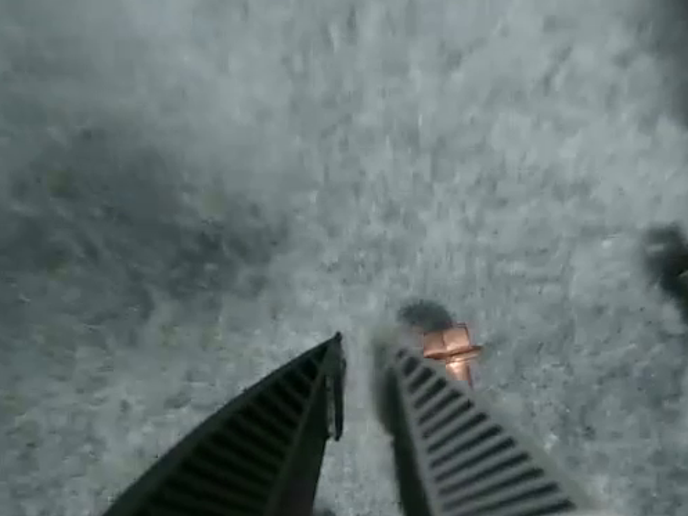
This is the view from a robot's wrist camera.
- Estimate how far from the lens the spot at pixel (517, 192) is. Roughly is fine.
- approx. 0.20 metres
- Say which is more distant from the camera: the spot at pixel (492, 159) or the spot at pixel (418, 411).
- the spot at pixel (492, 159)
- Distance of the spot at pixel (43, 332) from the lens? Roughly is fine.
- approx. 0.20 metres
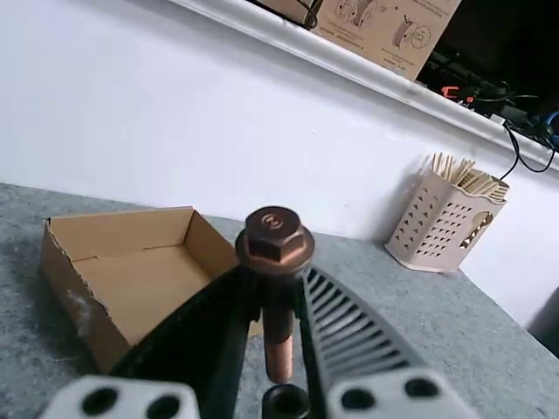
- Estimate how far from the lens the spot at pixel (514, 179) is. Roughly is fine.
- approx. 0.76 metres
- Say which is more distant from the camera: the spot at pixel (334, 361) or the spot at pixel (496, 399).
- the spot at pixel (496, 399)
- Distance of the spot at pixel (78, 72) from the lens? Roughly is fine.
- approx. 0.40 metres
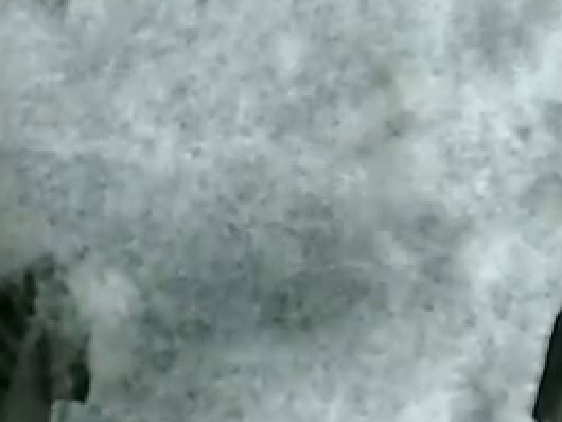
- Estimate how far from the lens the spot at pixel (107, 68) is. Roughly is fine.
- approx. 0.14 metres
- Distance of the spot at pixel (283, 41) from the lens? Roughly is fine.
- approx. 0.14 metres
